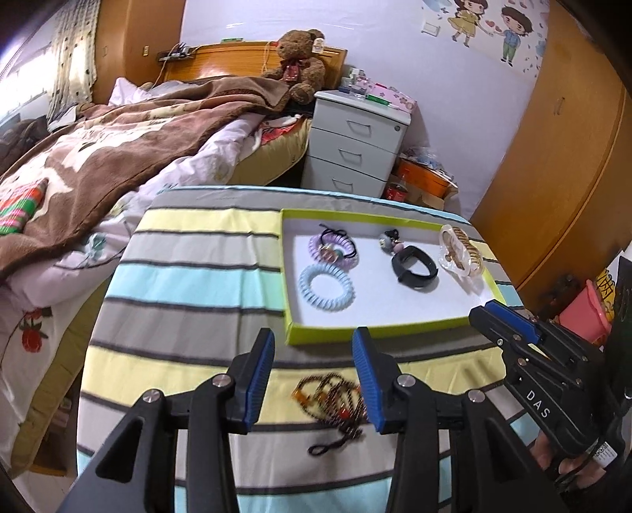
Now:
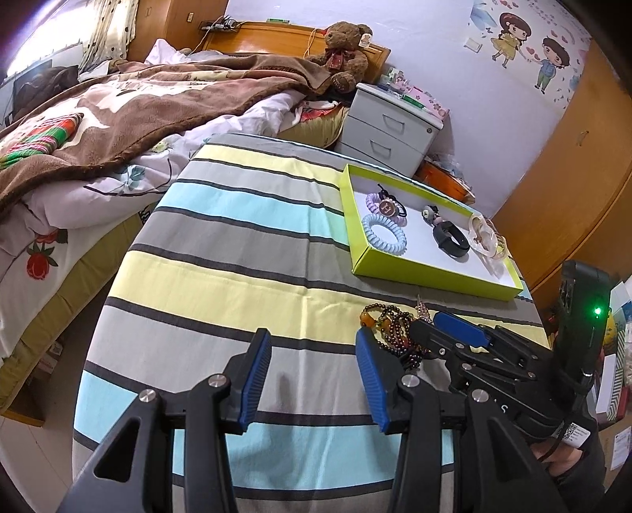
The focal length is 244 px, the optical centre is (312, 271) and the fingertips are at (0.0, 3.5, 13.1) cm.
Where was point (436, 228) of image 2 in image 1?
[394, 259]
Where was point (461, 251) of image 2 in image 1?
[425, 280]
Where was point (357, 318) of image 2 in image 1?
[290, 396]
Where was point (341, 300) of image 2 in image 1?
[273, 378]
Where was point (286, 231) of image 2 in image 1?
[217, 308]
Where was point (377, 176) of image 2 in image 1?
[319, 215]
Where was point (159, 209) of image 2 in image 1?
[106, 300]
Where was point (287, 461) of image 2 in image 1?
out of view
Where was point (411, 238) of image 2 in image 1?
[361, 281]
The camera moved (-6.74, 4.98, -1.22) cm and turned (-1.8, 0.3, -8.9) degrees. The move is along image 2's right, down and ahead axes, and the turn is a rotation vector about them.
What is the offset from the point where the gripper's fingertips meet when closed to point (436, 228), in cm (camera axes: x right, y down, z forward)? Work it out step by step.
Same point in image 1: (394, 259)
Lens distortion: too large to triangulate
Depth by eye ≈ 28.7 cm
Right of the camera ≈ 16.3 cm
Down from the camera ≈ -5.7 cm
Offset = (right, down, depth) − fingertips = (16.3, -5.7, 28.7) − (0.0, 3.5, 13.1) = (16.3, -9.2, 15.6) cm
Between the fingers? no
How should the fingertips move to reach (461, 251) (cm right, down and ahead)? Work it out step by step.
Same point in image 1: (425, 280)
Lens distortion: too large to triangulate
Depth by eye ≈ 27.5 cm
Right of the camera ≈ 19.5 cm
Down from the camera ≈ -2.7 cm
Offset = (right, down, depth) − fingertips = (19.5, -2.7, 27.5) − (0.0, 3.5, 13.1) = (19.5, -6.2, 14.4) cm
Between the fingers? no
